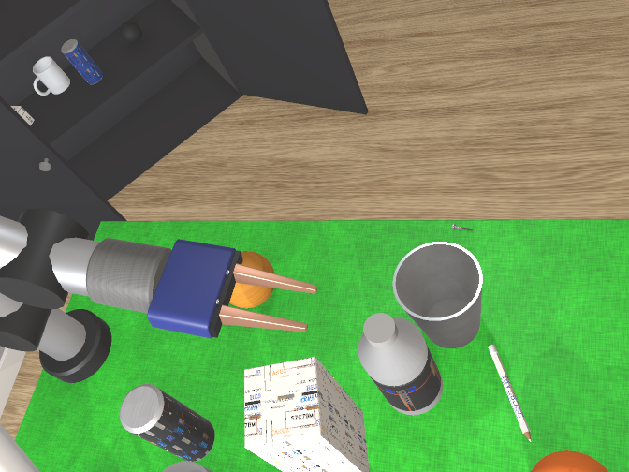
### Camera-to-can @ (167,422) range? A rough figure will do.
Looks like 688 mm.

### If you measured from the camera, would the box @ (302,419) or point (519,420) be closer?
Closer: the box @ (302,419)

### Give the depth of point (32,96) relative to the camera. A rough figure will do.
1961 mm.

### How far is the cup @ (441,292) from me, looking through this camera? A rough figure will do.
About 772 mm.

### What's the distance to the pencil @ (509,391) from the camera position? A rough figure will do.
Around 703 mm.

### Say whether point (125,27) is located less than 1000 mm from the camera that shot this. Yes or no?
No.

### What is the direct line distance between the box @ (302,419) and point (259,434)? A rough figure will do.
I'd say 42 mm.

